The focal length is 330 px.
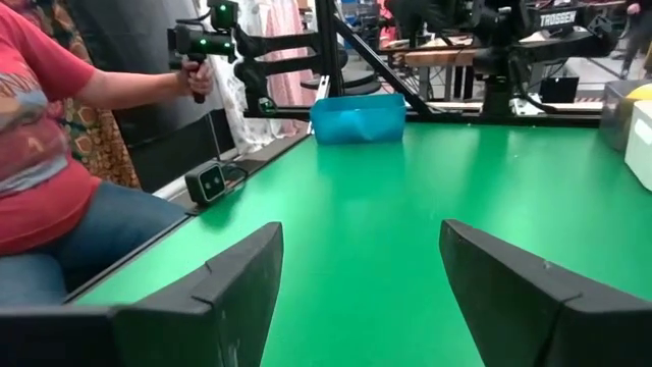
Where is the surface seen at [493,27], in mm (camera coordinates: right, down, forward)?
(303, -277, 587)

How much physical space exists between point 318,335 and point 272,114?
73.2 cm

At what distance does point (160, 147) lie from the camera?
247.8 centimetres

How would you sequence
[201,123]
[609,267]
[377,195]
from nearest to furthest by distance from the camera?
[609,267]
[377,195]
[201,123]

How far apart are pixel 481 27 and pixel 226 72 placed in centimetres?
268.3

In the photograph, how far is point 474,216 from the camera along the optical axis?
389 millimetres

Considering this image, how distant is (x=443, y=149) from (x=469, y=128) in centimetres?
12.2

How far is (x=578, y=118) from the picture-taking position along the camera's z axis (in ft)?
2.015

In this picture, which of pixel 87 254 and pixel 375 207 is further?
pixel 87 254

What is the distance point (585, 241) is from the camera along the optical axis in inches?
12.92

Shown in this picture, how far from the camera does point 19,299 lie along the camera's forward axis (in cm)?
50.4

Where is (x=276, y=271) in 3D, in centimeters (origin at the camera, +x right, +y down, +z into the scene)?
(-1.5, 2.7, 10.0)

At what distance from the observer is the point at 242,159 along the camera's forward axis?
3072mm

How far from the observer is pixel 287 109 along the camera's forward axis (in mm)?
926

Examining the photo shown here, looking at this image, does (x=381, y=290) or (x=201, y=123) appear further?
(x=201, y=123)

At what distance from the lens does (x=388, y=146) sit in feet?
2.039

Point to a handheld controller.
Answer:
(194, 46)

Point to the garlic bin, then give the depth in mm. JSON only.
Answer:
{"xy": [356, 116], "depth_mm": 640}

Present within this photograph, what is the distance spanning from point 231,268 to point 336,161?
1.684 feet
